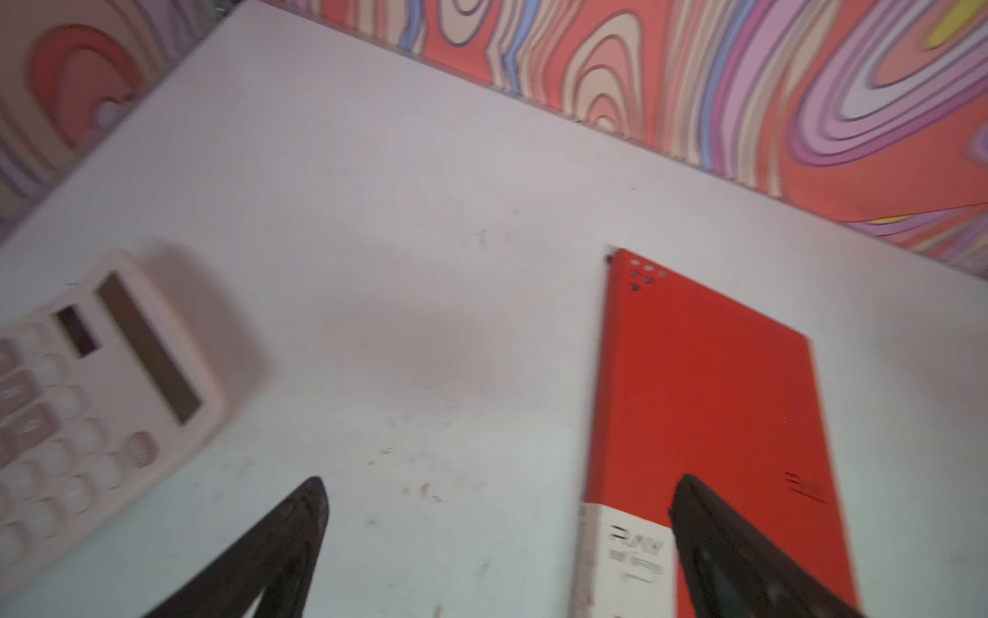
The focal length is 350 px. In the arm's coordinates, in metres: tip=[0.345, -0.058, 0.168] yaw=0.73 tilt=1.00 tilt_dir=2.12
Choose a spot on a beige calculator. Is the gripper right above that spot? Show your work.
Beige calculator: at (96, 385)
Spot straight below the gripper: (429, 507)
Error right in the image: about -0.187 m
Error up in the image: about 0.056 m
Image right, in the arm's axes = (cos(yaw), sin(yaw)) = (cos(0.73), sin(0.73)) = (0.745, 0.667)
Image up, in the arm's axes = (-sin(yaw), cos(yaw)) = (-0.667, 0.745)
Move = error right * image right + error up * image up = -0.187 * (0.745, 0.667) + 0.056 * (-0.667, 0.745) = (-0.177, -0.083) m
Target = tip + move = (0.345, -0.058) + (-0.177, -0.083) = (0.168, -0.141) m
Distance to move = sqrt((-0.177)^2 + (-0.083)^2) = 0.195 m
Lined up (within 0.02 m)? 0.195 >= 0.02, so no
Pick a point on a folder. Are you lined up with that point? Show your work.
Folder: at (705, 385)
Spot straight below the gripper: (429, 507)
Error right in the image: about 0.241 m
Error up in the image: about 0.090 m
Image right, in the arm's axes = (cos(yaw), sin(yaw)) = (cos(0.73), sin(0.73)) = (0.745, 0.667)
Image up, in the arm's axes = (-sin(yaw), cos(yaw)) = (-0.667, 0.745)
Move = error right * image right + error up * image up = 0.241 * (0.745, 0.667) + 0.090 * (-0.667, 0.745) = (0.120, 0.228) m
Target = tip + move = (0.345, -0.058) + (0.120, 0.228) = (0.465, 0.170) m
Distance to move = sqrt(0.120^2 + 0.228^2) = 0.258 m
Lined up (within 0.02 m)? 0.258 >= 0.02, so no
